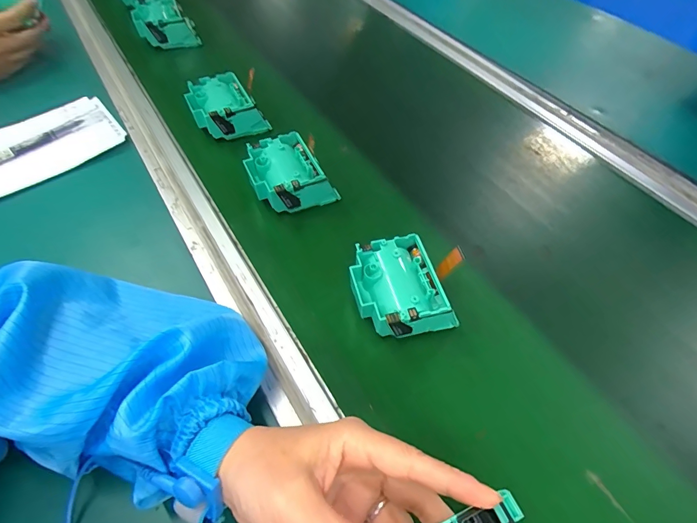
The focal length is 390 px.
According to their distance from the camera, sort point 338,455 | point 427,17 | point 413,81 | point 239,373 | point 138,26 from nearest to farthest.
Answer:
1. point 338,455
2. point 239,373
3. point 138,26
4. point 427,17
5. point 413,81

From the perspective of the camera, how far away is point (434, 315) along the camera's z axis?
0.289 meters

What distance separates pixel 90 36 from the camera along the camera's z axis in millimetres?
646

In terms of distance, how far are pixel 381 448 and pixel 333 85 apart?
4.103 ft

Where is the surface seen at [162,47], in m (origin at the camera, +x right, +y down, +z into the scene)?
(-0.291, -0.335, 0.614)

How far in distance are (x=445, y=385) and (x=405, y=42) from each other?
3.785 ft

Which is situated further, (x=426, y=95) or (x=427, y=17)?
(x=426, y=95)

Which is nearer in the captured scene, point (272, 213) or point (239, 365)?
point (239, 365)

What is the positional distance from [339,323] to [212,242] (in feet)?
0.476

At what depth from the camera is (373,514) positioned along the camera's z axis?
21.3cm

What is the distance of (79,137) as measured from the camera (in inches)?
18.17

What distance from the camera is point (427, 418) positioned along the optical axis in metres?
0.282

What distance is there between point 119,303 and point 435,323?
23.8cm

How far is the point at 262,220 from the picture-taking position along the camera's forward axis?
15.75 inches

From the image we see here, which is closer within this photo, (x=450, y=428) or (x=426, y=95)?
(x=450, y=428)

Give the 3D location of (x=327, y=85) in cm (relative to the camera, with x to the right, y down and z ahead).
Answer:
(-6.6, -56.4, 125.6)

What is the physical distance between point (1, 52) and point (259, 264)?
0.528 meters

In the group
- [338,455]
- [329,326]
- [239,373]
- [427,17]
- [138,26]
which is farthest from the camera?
[427,17]

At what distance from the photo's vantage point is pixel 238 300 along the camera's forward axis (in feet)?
1.082

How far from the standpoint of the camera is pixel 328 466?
19.3 centimetres

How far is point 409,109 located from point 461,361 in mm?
1179

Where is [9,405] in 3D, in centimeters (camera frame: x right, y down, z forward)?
(-17.6, 7.5, 20.3)

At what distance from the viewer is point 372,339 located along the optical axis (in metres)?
0.315
